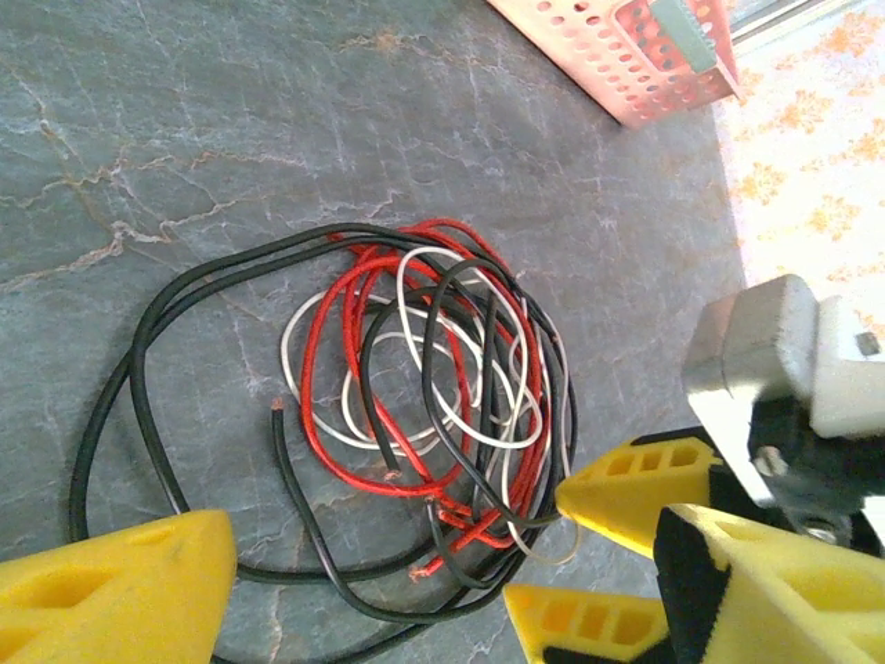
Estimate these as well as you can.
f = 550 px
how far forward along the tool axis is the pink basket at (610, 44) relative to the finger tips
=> Roughly 12.4 inches ahead of the tips.
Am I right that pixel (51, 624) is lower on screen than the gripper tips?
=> Yes.
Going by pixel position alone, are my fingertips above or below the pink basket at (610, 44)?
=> In the photo, the fingertips are below the pink basket at (610, 44).
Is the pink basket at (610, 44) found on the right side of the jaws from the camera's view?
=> yes
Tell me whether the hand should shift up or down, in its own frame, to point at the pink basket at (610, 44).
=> Move the gripper up.
